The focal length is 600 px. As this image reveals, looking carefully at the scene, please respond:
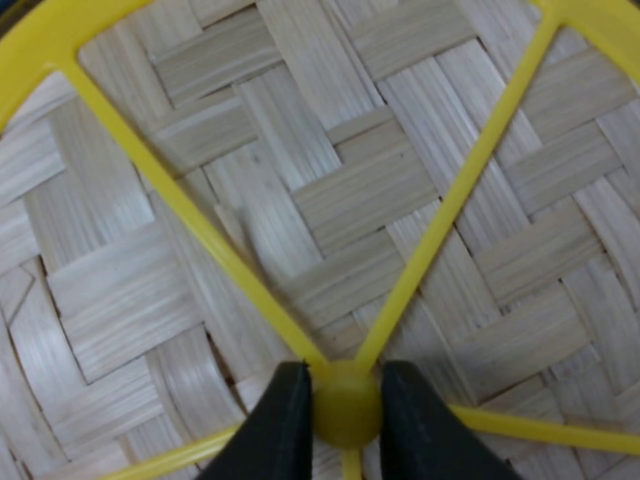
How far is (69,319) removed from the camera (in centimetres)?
13.6

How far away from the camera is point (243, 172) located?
0.458ft

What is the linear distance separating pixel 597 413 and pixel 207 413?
3.20 inches

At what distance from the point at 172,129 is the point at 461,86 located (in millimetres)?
68

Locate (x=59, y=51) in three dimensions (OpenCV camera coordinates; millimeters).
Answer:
(-64, -46, 150)

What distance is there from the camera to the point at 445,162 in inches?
5.44

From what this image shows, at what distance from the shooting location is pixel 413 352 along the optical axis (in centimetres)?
12.3

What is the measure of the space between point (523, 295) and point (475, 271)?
0.037 feet

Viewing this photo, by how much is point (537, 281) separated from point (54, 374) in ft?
0.352

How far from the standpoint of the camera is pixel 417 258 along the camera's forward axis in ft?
0.436

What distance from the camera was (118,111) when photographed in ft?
0.481

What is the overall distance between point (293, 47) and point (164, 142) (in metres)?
0.038

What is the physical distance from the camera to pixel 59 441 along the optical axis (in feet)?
0.441

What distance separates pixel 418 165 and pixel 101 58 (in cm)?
8.2

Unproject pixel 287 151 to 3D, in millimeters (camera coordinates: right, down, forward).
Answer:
(-8, -20, 139)

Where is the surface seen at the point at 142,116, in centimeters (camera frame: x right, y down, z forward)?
(-4.3, -3.0, 14.6)

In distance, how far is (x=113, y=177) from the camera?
0.142 metres

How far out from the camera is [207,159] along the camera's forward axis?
141mm
